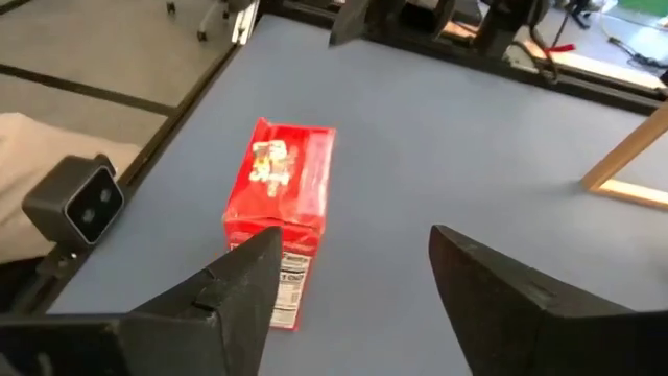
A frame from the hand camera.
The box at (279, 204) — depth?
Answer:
About 14.7 centimetres
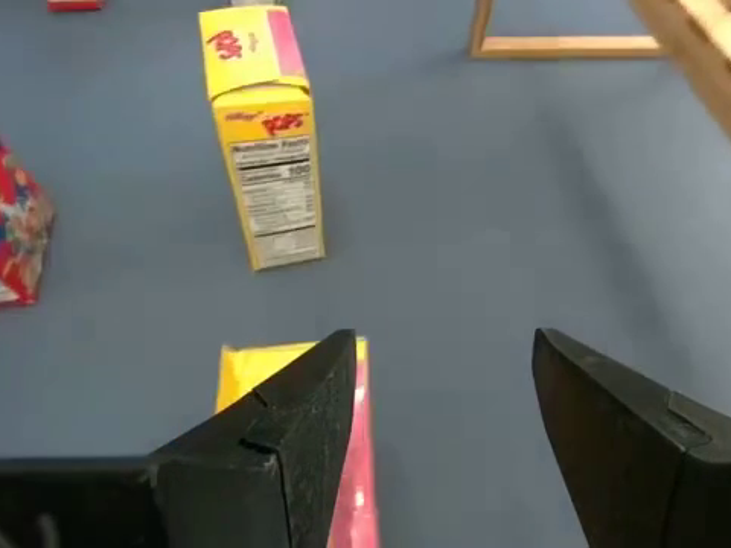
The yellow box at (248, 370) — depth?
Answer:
About 14.3 centimetres
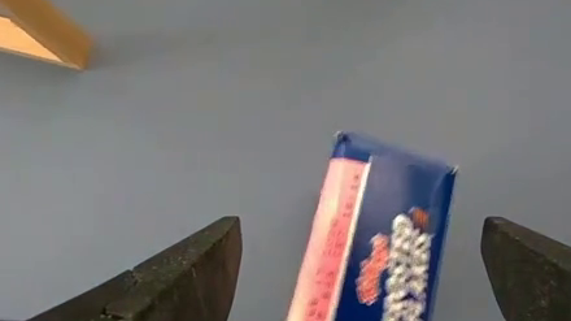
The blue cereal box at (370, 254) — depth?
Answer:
About 12.4 centimetres
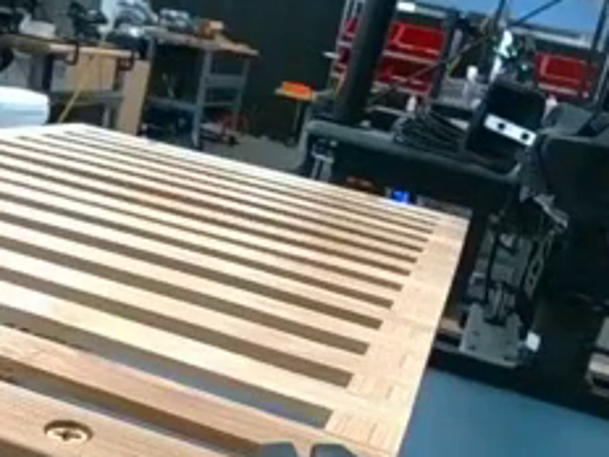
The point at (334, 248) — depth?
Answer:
About 34.9 centimetres
